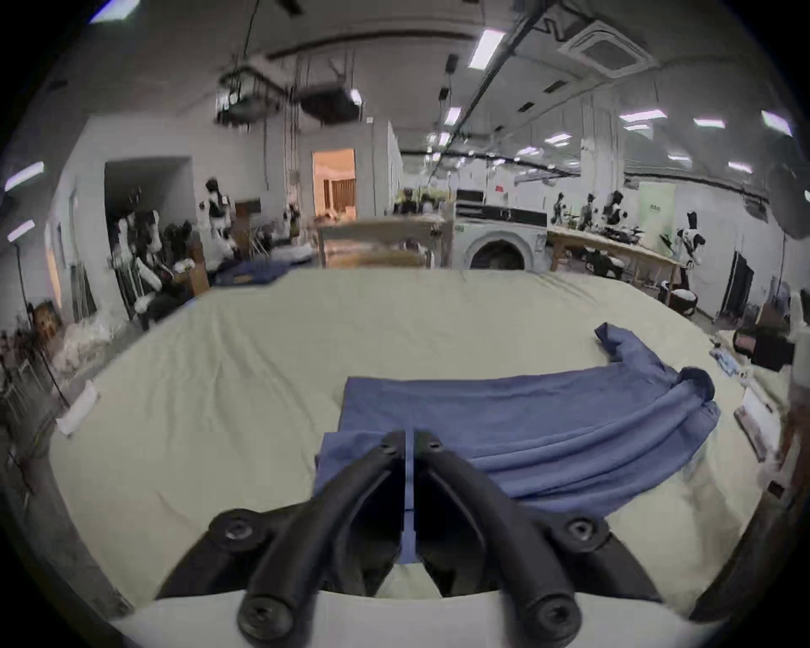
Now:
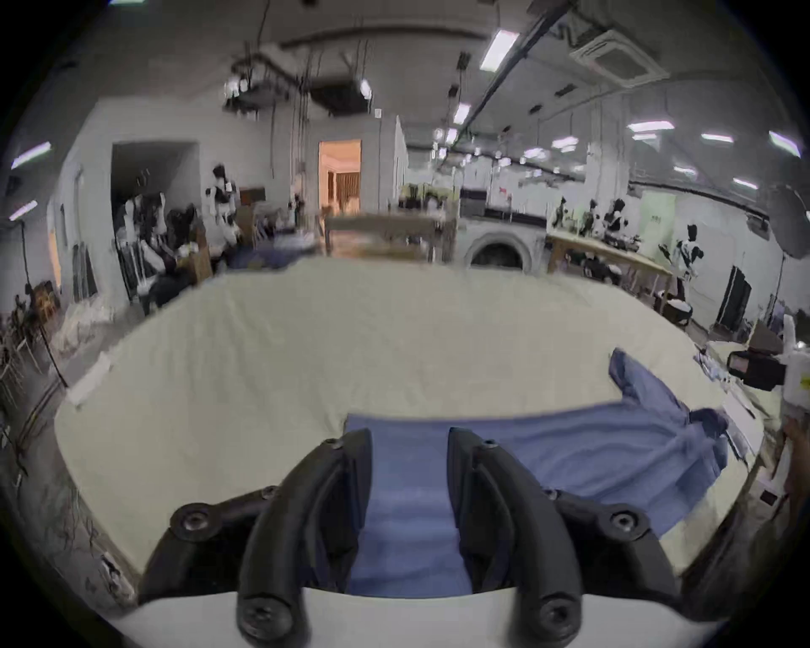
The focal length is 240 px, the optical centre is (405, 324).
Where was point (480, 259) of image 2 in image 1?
[480, 260]
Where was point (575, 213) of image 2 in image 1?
[573, 208]
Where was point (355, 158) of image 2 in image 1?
[349, 166]
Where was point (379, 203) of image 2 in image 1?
[375, 209]
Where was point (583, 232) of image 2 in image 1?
[583, 226]
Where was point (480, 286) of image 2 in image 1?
[481, 289]
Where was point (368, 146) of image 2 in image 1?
[362, 153]
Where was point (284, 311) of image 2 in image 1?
[269, 329]
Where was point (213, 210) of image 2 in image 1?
[208, 224]
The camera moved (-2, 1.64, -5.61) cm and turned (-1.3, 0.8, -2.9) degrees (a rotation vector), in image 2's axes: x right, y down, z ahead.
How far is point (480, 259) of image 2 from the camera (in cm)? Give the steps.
Same point in image 1: (480, 260)
Lens distortion: small
With the camera's turn undone = (480, 260) rotated by (1.3, -0.8, 2.9) degrees = (480, 258)
Shift in y = 258 - 259 = -1 px, too small to triangulate
Depth ~ 140.1 cm
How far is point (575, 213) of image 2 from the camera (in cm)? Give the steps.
Same point in image 1: (573, 208)
Lens distortion: too large to triangulate
Depth ~ 520.3 cm
